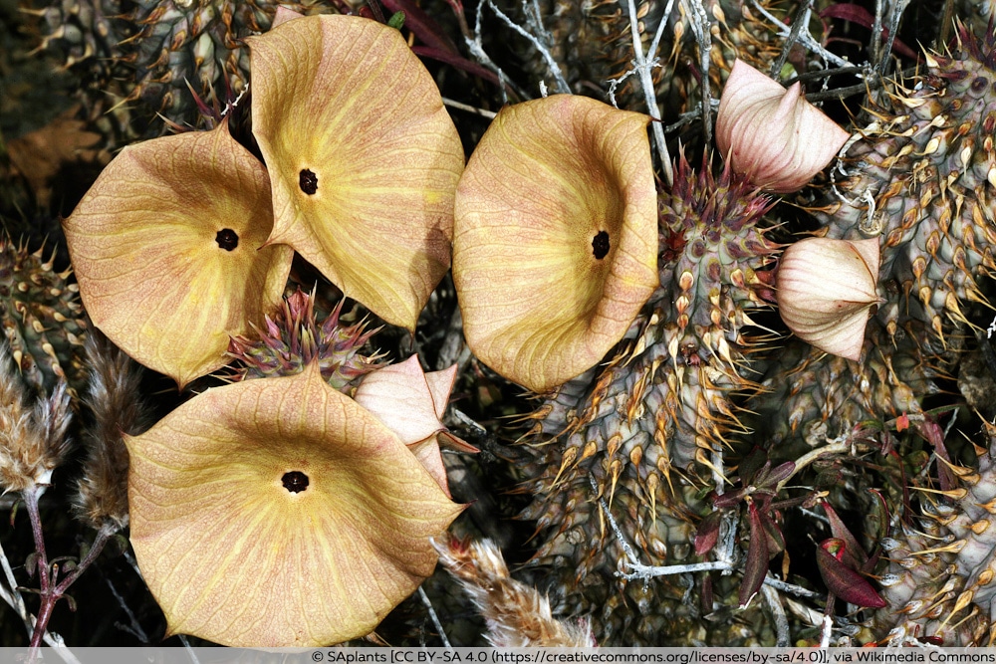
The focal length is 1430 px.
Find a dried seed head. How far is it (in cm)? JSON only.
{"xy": [108, 434], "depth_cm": 38.6}
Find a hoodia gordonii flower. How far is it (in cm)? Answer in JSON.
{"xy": [555, 238], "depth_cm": 36.1}
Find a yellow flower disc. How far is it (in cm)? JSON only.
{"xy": [281, 516], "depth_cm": 36.2}
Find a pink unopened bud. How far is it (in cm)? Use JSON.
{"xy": [773, 131], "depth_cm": 33.8}
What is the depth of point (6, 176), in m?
0.45
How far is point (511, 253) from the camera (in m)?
0.36
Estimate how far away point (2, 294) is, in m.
0.39
